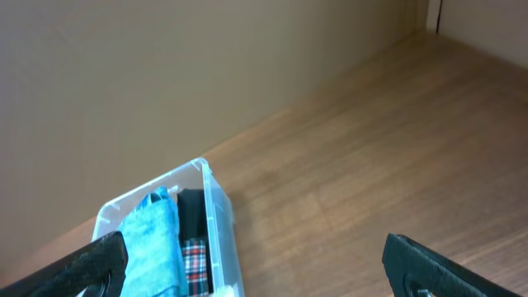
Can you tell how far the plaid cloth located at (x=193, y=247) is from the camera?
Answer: 43.7 centimeters.
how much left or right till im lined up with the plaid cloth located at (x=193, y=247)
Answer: 11.3 centimeters left to line up with the plaid cloth located at (x=193, y=247).
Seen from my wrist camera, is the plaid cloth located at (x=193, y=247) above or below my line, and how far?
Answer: Looks like 25.9 centimeters down.
